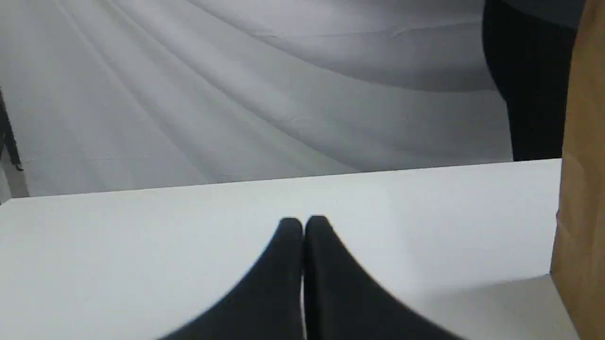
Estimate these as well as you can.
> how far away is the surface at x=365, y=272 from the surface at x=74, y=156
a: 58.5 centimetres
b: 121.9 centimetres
b
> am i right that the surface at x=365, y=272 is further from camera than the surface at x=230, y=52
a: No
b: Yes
a
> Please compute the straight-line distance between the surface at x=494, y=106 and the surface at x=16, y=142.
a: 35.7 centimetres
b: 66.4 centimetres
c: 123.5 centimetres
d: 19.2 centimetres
c
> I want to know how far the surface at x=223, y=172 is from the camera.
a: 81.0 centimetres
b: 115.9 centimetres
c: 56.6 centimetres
b
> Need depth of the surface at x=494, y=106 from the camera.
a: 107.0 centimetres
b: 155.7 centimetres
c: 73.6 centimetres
a
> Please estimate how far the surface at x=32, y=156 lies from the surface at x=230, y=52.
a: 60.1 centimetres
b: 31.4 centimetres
a
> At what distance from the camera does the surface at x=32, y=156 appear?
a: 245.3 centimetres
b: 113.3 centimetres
b
